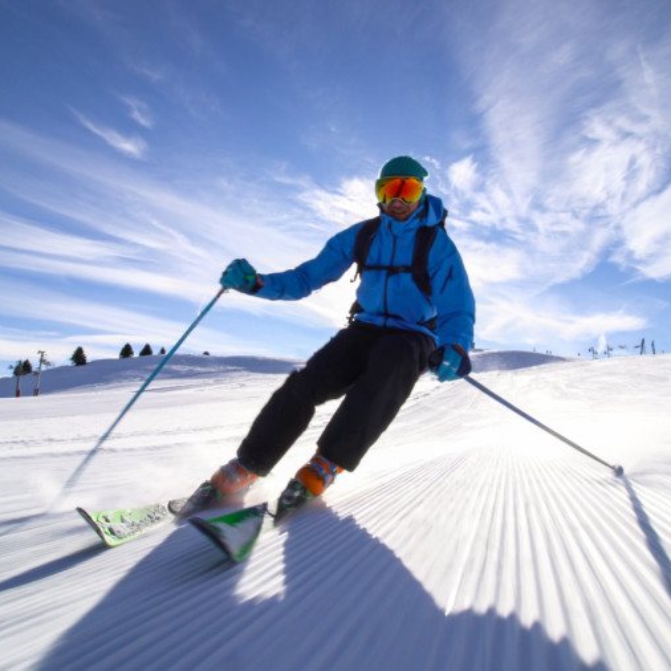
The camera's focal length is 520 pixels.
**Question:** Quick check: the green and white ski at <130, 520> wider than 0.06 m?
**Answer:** yes

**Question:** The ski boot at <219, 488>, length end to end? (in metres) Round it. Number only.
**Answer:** 0.4

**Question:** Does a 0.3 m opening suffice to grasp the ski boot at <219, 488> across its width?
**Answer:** yes

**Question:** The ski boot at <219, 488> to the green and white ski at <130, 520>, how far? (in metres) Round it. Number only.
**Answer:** 0.4

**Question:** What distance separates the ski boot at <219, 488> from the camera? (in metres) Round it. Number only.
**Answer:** 2.2

